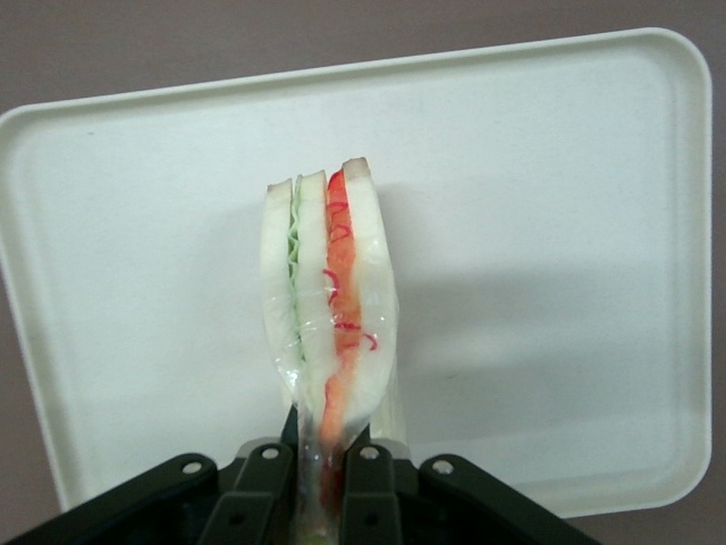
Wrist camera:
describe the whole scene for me A black two-jaw gripper is holding a wrapped sandwich by its lower end. The sandwich has white bread with layers of green and orange-red filling. Below it is an otherwise empty off-white tray with rounded corners, on a brownish-grey surface.
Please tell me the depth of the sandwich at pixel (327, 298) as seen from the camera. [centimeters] 14.0 cm
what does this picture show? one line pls A black gripper holding a sandwich in clear wrap over an off-white rectangular tray.
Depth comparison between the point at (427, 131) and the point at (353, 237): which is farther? the point at (427, 131)
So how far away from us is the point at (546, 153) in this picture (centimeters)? 23.6 cm
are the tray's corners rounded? Yes, they're rounded.
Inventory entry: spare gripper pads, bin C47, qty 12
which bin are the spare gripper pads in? The spare gripper pads are in bin C47.
